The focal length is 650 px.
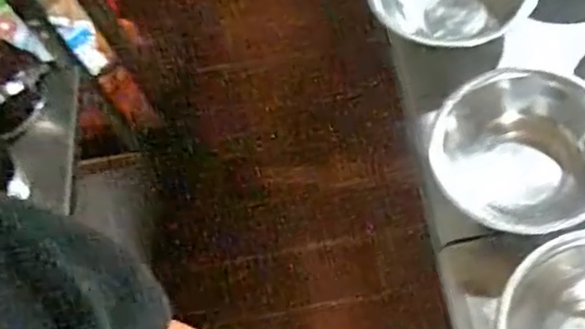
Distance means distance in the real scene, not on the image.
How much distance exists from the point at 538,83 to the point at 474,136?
0.088 meters

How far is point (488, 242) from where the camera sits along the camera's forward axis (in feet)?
2.119

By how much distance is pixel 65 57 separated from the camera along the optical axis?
1405mm

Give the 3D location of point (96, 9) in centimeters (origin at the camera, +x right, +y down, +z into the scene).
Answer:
(-40.7, -33.7, 163.3)

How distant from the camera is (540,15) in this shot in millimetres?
741

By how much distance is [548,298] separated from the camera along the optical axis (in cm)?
56.5

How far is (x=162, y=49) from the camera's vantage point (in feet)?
5.487

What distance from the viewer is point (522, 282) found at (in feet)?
1.866

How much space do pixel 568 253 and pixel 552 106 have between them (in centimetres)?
17.3

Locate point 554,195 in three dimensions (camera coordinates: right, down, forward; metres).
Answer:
(0.277, 0.032, 0.650)

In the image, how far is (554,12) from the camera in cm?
74.5

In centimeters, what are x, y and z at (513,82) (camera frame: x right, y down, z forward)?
(23.4, -8.8, 66.7)

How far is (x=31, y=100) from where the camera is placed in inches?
50.37

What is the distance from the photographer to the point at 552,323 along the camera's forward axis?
0.562 meters
